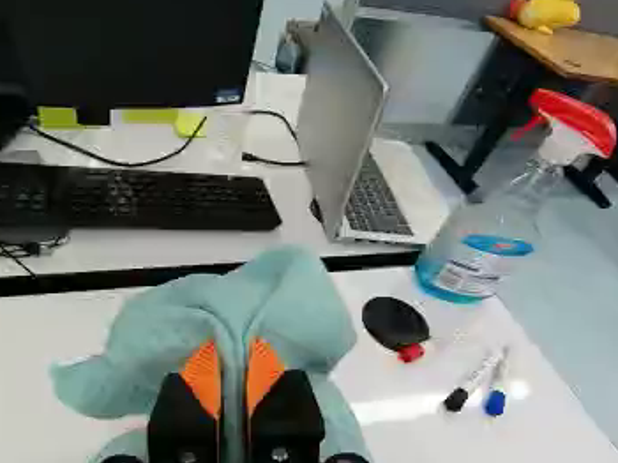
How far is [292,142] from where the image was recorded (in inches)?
32.39

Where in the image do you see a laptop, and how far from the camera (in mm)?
(376,193), 737 mm

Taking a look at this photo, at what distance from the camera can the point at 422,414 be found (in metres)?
0.47

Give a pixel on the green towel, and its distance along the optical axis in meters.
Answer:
(258, 299), 0.183 meters

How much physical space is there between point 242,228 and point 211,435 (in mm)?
493

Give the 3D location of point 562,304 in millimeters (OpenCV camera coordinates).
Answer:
(1105, 340, 2080)

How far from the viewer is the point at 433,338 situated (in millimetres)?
560

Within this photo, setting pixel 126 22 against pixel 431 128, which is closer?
pixel 126 22

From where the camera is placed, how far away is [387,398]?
47.1 cm

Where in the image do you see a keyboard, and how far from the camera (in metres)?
[110,195], 0.546 metres

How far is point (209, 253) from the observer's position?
55.1 centimetres

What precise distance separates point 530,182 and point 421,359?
23.0 cm

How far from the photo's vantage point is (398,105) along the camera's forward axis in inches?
103.42

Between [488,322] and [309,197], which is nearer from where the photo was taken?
[488,322]

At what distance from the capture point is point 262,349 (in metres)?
0.15

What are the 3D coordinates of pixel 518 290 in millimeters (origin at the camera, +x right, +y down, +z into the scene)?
(914, 277, 2064)

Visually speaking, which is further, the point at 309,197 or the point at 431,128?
the point at 431,128

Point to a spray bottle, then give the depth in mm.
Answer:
(497,211), 544 mm

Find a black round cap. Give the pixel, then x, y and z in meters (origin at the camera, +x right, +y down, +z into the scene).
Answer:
(394, 322), at (0.107, 0.118, 0.559)

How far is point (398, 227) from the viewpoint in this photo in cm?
68.1

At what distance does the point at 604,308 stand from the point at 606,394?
1.752ft

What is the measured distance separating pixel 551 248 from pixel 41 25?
98.20 inches
